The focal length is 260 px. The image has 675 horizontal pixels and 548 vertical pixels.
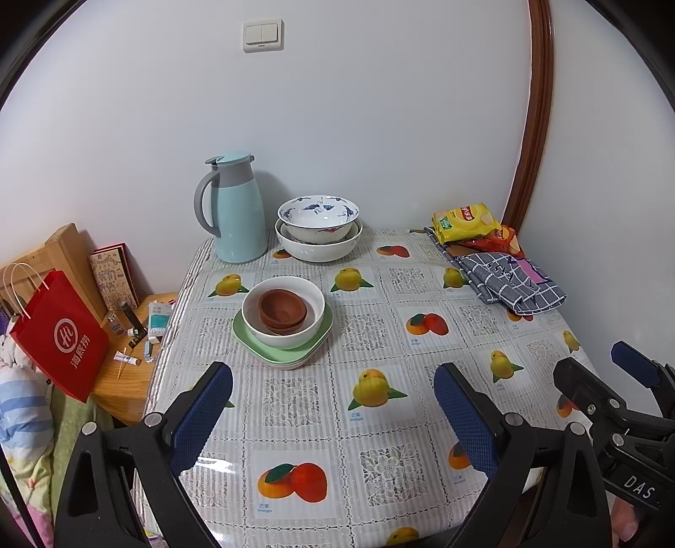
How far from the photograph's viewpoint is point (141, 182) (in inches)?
19.74

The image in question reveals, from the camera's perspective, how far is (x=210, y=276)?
51.9 cm

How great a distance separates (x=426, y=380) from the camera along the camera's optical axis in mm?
364

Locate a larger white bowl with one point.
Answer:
(319, 249)

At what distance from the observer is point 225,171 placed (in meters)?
0.44

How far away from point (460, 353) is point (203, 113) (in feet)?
2.41

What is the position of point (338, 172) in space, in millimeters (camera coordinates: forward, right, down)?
(603, 14, -304)

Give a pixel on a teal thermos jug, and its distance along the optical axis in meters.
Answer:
(234,211), 0.485 meters

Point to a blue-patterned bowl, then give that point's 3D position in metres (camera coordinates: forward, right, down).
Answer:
(319,215), at (0.627, -0.035, -0.193)

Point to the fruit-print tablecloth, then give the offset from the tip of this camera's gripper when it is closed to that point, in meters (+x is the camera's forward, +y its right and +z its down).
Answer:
(380,422), offset (0.182, 0.063, 0.138)

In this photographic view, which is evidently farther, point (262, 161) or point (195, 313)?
point (262, 161)

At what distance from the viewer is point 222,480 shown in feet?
0.78

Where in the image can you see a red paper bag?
(63, 337)

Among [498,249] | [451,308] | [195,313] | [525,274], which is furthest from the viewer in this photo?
[498,249]

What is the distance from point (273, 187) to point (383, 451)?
60.4 cm

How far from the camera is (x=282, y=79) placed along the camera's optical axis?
424mm

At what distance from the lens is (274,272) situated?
0.54m

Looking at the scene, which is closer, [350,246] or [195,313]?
[195,313]

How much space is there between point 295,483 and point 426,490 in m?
0.16

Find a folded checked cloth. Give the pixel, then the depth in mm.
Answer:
[511,287], 447 mm

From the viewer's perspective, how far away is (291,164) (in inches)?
22.44

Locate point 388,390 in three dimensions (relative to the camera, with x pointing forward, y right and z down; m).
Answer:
(0.351, 0.080, 0.141)

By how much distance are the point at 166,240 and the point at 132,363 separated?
36.0 cm
